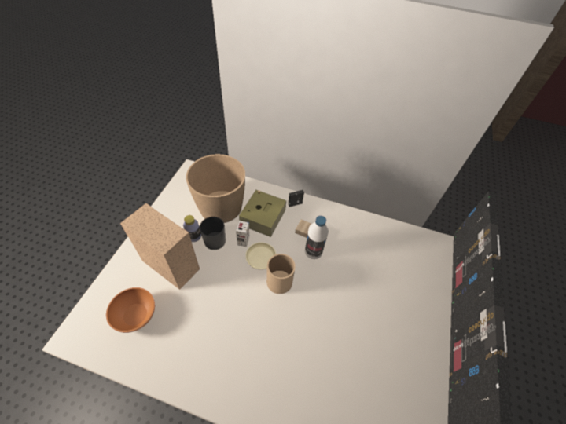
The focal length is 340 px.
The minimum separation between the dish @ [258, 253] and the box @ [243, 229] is 0.012 m.
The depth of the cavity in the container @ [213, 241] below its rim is 0.079 m.
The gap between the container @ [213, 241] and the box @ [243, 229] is 0.036 m.
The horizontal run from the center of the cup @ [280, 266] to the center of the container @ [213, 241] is 0.249 m.
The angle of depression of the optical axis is 52°.
